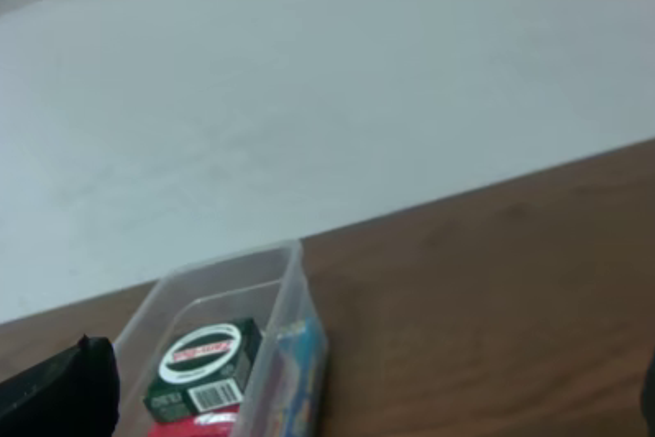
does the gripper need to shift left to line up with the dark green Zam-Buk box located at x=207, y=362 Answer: Yes
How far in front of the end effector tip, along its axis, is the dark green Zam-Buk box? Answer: 18.9 centimeters
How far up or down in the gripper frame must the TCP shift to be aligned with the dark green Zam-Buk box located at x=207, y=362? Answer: 16.8 centimeters down
